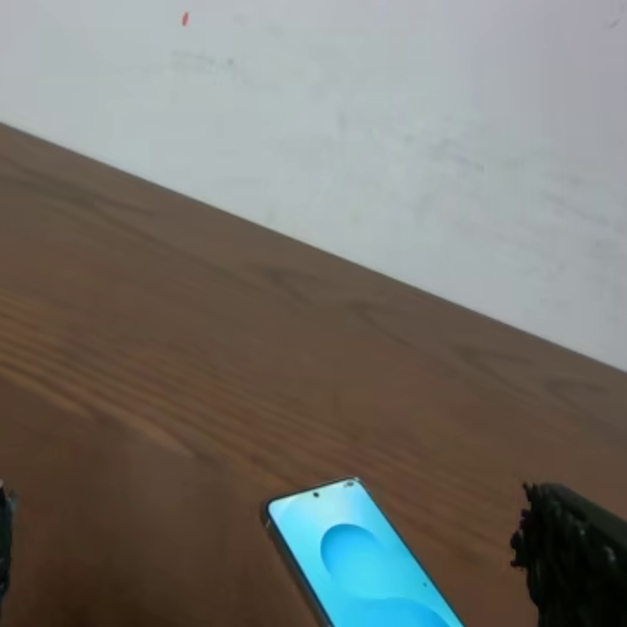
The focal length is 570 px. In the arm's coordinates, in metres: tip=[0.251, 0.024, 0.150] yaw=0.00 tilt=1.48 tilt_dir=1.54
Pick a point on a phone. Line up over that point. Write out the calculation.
Phone: pixel (368, 586)
Going straight down, the gripper lands: below the picture
Offset right in the picture: about 0.107 m
Offset up in the picture: about 0.102 m
Picture right, in the arm's axes = (cos(yaw), sin(yaw)) = (cos(0.00), sin(0.00)) = (1.000, 0.000)
Picture up, in the arm's axes = (-sin(yaw), cos(yaw)) = (0.000, 1.000)
Move = offset right * picture right + offset up * picture up = 0.107 * (1.000, 0.000) + 0.102 * (0.000, 1.000) = (0.107, 0.102) m
Target = tip + move = (0.251, 0.024) + (0.107, 0.102) = (0.358, 0.126) m
Length of the move = sqrt(0.107^2 + 0.102^2) = 0.148 m
Lined up already (within 0.02 m)? 0.148 >= 0.02, so no
